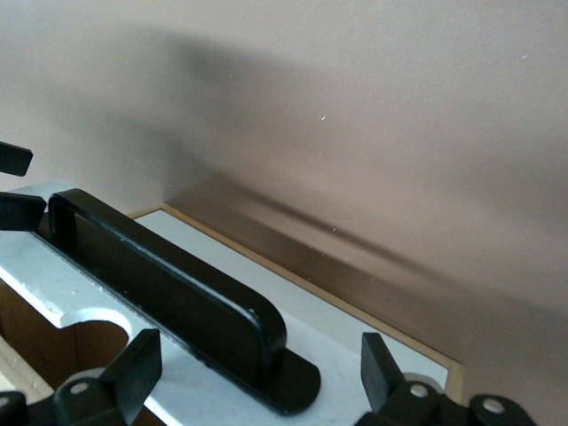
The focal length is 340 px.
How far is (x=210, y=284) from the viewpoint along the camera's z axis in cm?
16.5

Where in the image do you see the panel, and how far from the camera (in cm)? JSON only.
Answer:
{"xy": [333, 342], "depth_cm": 20.2}

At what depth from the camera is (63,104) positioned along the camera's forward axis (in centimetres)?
43.3

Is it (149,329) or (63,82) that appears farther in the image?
(63,82)

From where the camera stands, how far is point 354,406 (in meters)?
0.169

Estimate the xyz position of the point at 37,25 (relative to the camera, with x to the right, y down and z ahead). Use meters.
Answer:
(-0.296, -0.225, 0.406)

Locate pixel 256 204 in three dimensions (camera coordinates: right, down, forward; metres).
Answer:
(-0.027, -0.009, 0.323)

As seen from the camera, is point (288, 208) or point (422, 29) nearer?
point (422, 29)

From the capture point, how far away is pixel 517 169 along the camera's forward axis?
208 mm

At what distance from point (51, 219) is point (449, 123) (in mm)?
263

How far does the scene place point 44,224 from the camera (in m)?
0.227

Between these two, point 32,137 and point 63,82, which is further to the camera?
point 32,137

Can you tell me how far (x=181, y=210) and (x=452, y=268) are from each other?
0.902ft

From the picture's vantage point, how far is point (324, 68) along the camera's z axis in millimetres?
249

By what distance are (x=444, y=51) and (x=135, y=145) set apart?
1.057 feet

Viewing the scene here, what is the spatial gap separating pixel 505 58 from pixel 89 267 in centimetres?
27.0

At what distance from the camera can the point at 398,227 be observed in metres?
0.259

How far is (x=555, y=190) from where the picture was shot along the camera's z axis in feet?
0.663
